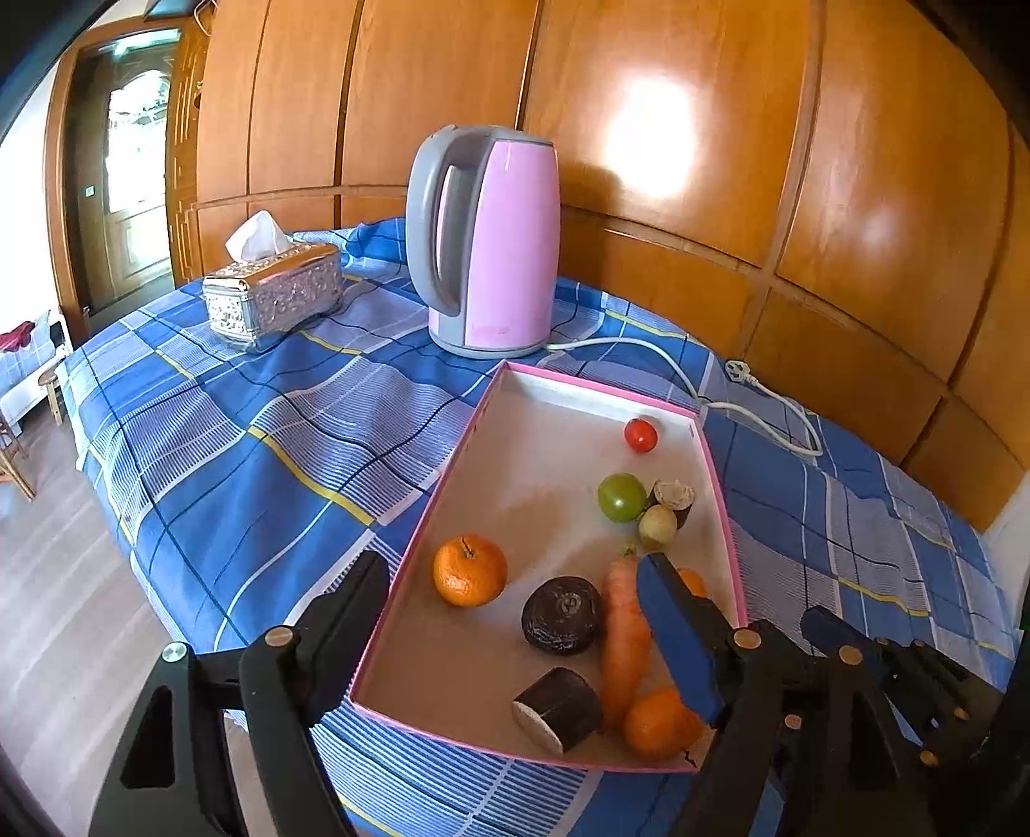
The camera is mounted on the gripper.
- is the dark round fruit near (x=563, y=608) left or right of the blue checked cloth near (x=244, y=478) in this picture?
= right
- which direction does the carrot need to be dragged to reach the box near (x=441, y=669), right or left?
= left
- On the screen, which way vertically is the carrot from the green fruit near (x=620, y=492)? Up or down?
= down
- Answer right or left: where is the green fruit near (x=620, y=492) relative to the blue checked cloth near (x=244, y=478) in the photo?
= right
